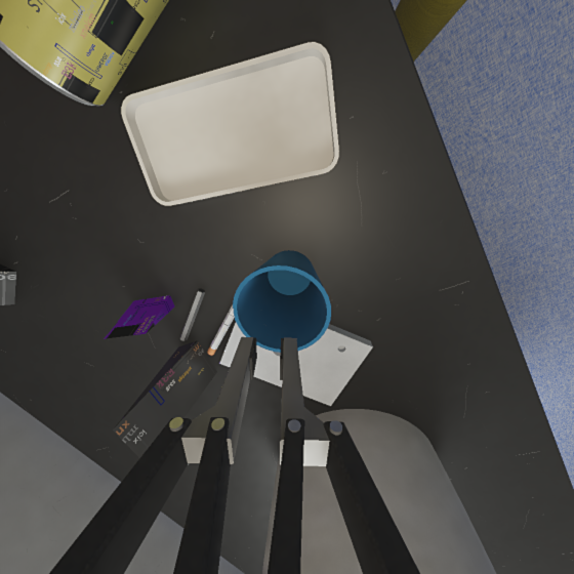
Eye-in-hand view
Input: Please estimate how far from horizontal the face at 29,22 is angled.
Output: 20°
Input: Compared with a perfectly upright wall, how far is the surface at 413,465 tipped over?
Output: 2°
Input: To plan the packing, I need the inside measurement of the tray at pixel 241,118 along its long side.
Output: 15.9 cm
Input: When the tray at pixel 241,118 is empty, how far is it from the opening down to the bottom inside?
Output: 1.2 cm
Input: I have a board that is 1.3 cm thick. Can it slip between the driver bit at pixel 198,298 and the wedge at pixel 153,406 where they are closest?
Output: no
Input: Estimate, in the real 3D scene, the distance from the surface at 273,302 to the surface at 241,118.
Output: 15.9 cm
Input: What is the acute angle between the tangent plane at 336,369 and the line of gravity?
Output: 90°
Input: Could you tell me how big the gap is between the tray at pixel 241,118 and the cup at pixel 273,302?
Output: 5.9 cm
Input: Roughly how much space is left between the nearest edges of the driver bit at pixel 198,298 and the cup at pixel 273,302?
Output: 6.8 cm
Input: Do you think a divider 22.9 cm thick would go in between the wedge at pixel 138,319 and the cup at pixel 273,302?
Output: no
